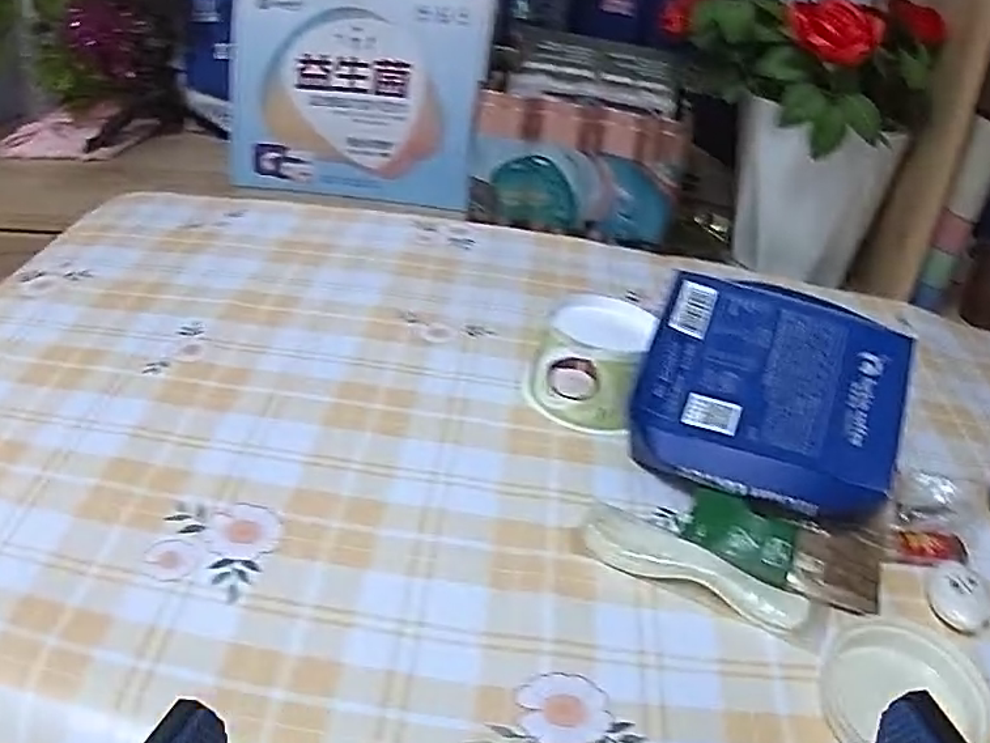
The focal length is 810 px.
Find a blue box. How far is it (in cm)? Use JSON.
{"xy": [773, 395], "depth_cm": 43.3}
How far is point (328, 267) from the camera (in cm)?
60.5
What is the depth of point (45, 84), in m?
0.837
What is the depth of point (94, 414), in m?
0.415
